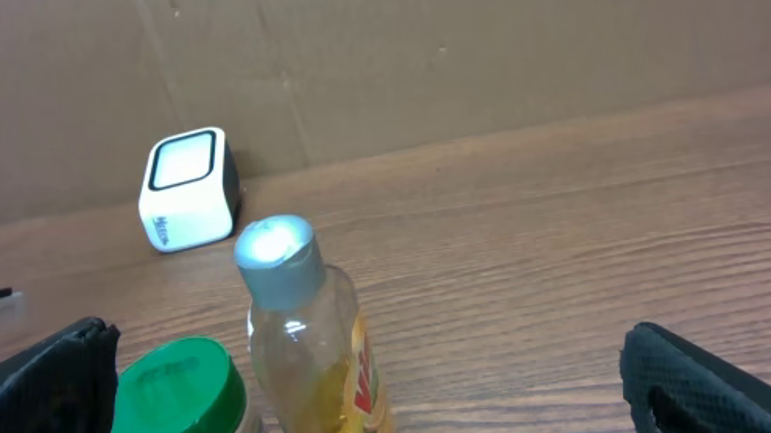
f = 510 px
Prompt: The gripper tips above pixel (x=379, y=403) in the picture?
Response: Yes

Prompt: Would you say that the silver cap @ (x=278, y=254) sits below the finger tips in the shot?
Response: No

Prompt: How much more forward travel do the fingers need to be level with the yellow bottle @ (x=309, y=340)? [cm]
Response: About 7.5 cm

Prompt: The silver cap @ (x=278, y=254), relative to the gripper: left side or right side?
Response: Left

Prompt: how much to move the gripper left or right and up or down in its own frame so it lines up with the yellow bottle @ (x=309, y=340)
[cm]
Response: Left 2.8 cm, down 7.1 cm

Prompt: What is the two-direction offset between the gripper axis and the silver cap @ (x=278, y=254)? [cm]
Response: Left 3.8 cm, down 3.6 cm

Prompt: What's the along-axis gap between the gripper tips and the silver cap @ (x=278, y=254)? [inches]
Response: About 3.2 in

